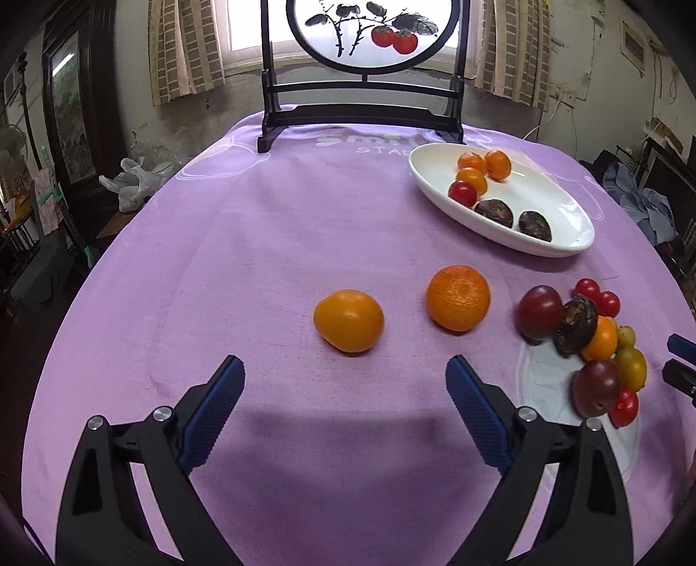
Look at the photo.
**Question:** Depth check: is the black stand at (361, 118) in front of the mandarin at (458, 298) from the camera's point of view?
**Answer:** nope

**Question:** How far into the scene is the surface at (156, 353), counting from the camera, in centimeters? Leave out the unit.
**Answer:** 15.0

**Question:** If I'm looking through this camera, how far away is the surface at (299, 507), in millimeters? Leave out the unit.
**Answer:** 98

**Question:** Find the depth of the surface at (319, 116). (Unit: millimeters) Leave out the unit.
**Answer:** 417

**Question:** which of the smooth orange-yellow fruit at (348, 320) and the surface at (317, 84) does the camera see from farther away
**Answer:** surface at (317, 84)

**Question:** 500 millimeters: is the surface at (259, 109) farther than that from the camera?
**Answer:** yep

